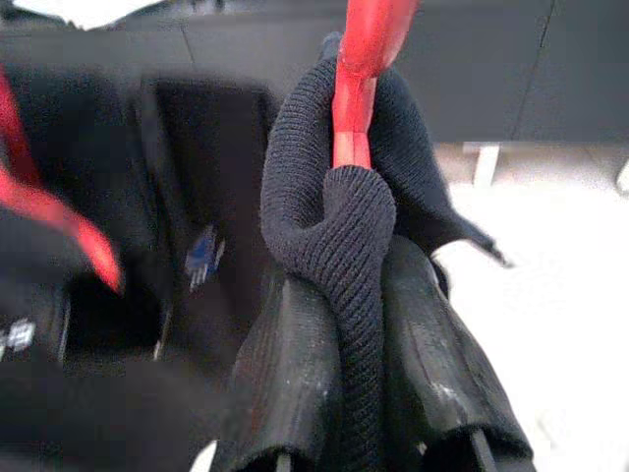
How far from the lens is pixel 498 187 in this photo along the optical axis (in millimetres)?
1141

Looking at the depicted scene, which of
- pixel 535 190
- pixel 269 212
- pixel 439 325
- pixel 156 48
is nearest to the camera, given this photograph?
pixel 439 325

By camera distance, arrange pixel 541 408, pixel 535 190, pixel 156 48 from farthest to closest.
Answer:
pixel 535 190 → pixel 156 48 → pixel 541 408

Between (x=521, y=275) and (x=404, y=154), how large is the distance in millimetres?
972

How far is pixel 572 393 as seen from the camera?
0.764 meters

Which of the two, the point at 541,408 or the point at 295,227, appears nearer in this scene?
the point at 295,227

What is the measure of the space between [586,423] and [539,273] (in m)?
0.336

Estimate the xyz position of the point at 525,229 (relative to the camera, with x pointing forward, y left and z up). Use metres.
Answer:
(1.034, -0.545, 0.024)

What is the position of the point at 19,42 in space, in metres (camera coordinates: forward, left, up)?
(0.953, 0.709, 0.470)

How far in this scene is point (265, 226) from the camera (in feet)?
0.280

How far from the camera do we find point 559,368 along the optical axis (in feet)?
2.618

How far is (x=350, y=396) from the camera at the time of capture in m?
0.063

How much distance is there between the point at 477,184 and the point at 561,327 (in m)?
0.466

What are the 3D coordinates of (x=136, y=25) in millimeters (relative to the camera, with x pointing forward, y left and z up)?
(868, 393, 469)

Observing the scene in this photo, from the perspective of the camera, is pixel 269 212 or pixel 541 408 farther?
pixel 541 408

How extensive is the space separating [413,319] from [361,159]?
0.044 meters

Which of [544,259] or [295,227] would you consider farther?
[544,259]

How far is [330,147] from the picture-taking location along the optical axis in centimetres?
9.3

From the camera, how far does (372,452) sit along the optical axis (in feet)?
0.203

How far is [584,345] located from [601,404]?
0.120m

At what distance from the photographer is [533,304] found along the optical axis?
0.897m

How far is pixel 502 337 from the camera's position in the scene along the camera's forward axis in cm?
85.4

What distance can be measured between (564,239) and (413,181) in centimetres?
107.8
